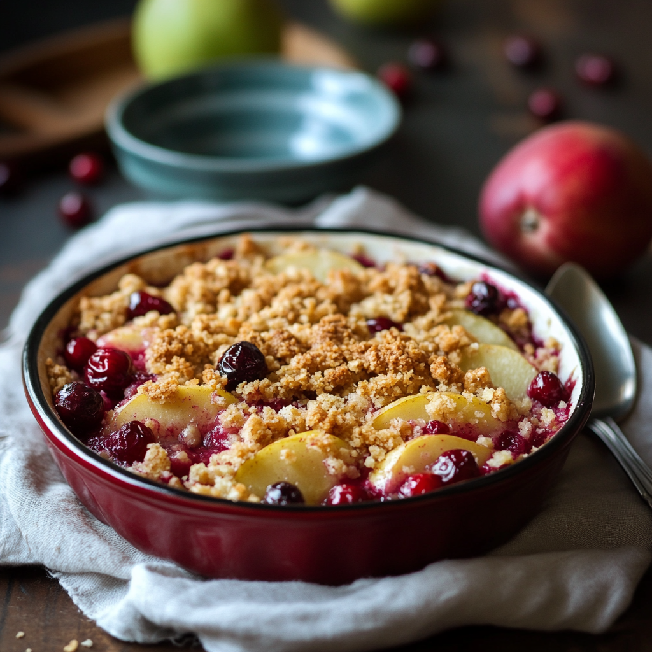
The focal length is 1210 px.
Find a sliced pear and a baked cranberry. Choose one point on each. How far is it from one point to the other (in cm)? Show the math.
Sliced pear: pixel (173, 411), depth ≈ 40.6 cm
Baked cranberry: pixel (455, 466), depth ≈ 37.8 cm
Offset across the image ≈ 9.3 cm
Depth offset = 40.6 - 37.8 = 2.8 cm
Distance = √(offset across the image² + depth offset²) = √(9.3² + 2.8²) = 9.7 cm
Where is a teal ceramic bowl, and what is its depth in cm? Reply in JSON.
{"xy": [252, 131], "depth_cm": 69.1}
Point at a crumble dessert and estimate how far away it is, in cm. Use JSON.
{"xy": [309, 376], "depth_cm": 42.3}
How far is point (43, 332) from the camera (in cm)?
43.7
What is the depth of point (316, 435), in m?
0.390
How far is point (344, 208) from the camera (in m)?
0.582
